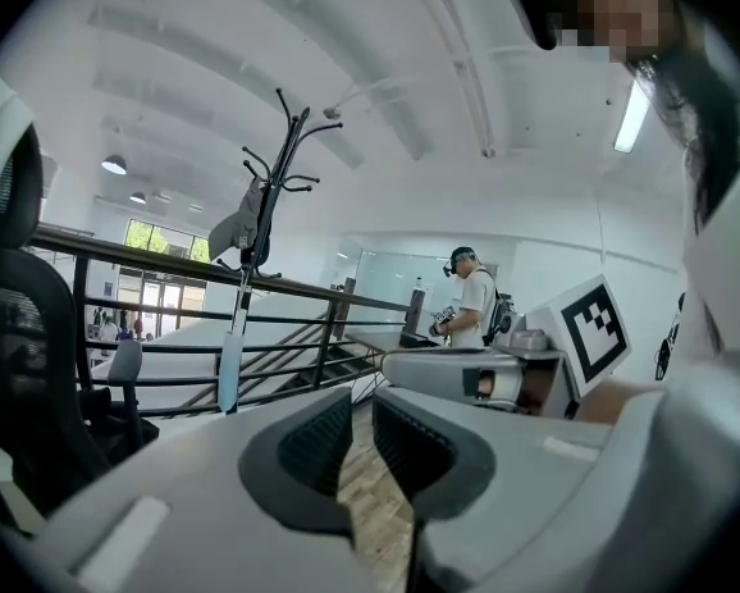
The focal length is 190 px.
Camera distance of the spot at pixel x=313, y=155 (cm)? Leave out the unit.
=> 338
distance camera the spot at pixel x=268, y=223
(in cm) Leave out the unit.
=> 60
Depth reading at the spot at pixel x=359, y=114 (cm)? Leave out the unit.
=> 228
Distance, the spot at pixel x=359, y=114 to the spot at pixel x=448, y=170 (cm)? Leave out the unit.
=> 164
